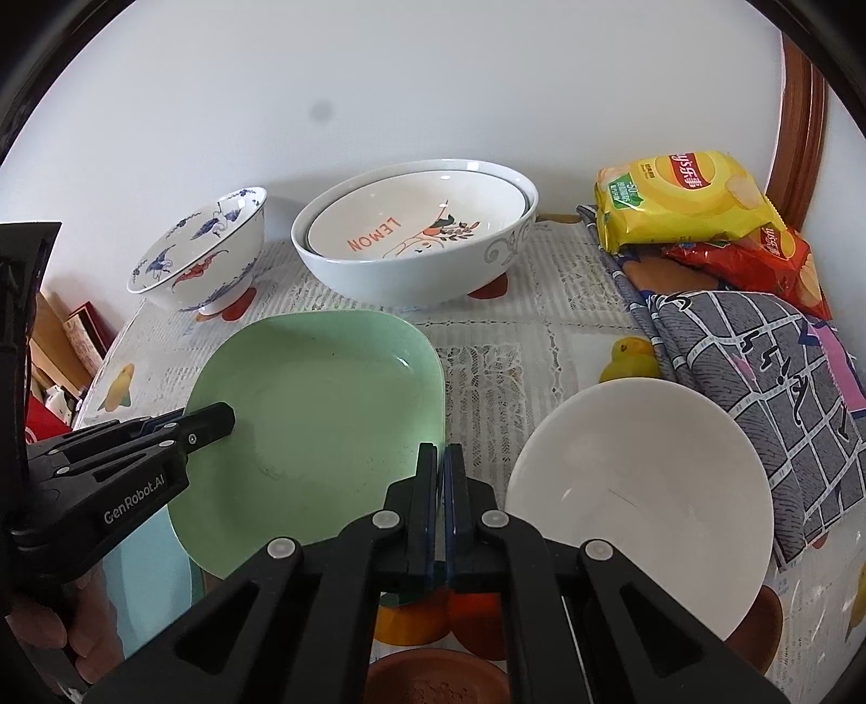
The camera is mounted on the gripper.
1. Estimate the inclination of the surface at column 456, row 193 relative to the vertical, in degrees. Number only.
29
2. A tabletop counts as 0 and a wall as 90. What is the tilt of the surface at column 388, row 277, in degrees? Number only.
75
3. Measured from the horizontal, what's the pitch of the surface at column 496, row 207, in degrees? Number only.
62
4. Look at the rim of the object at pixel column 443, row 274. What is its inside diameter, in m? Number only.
0.189
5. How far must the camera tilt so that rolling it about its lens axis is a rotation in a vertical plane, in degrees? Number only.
49
